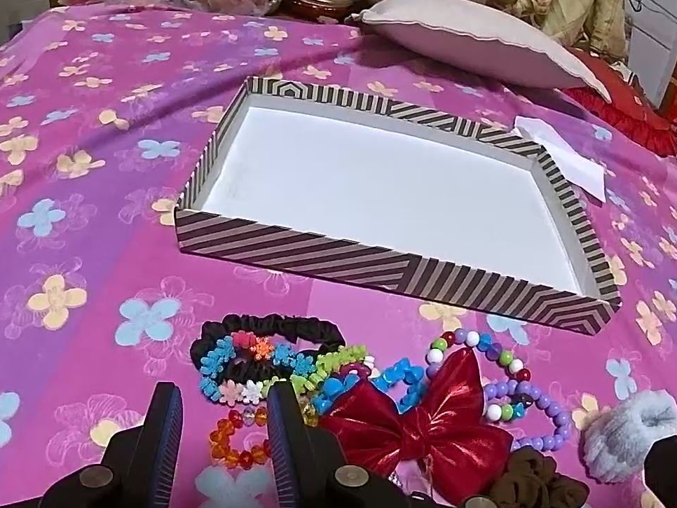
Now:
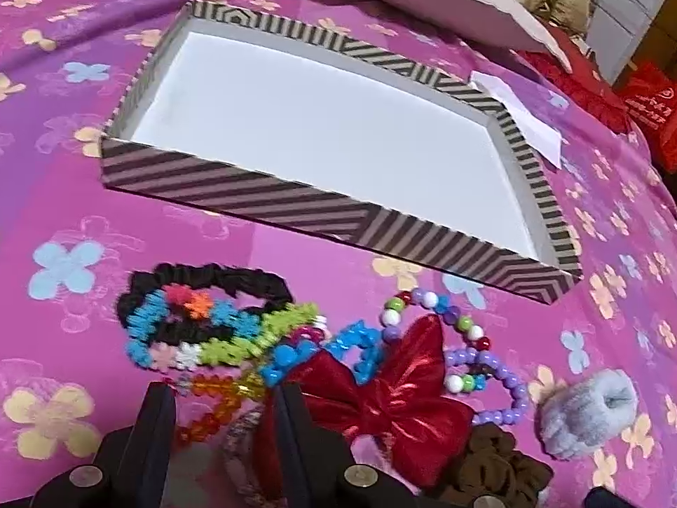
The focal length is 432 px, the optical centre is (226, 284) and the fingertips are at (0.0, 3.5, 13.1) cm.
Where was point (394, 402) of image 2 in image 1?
[433, 428]
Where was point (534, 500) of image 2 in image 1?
out of view
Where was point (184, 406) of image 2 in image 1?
[247, 433]
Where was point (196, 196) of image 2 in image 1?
[259, 257]
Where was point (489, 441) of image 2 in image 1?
[526, 462]
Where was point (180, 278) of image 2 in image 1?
[246, 326]
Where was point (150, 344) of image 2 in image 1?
[219, 381]
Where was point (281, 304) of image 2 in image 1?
[334, 347]
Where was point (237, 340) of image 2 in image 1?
[295, 378]
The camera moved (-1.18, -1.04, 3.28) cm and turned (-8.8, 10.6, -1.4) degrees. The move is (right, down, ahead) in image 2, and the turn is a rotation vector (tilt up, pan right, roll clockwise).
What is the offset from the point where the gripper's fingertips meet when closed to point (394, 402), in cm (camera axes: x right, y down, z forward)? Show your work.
Match in image 1: (433, 428)
Lens distortion: too large to triangulate
Depth ≈ 17.7 cm
Right of the camera ≈ 7.5 cm
Down from the camera ≈ 5.3 cm
Offset = (right, down, depth) - fingertips = (7.5, 5.3, 17.7) - (0.0, 3.5, 13.1) = (7.5, 1.8, 4.6) cm
Between the fingers? no
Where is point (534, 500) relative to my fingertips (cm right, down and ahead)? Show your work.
Match in image 1: out of view, so can't triangulate
Depth ≈ 15.1 cm
Right of the camera ≈ 15.1 cm
Down from the camera ≈ 10.6 cm
Offset = (right, down, depth) - fingertips = (15.1, 10.6, 15.1) - (0.0, 3.5, 13.1) = (15.1, 7.1, 2.0) cm
Between the fingers? no
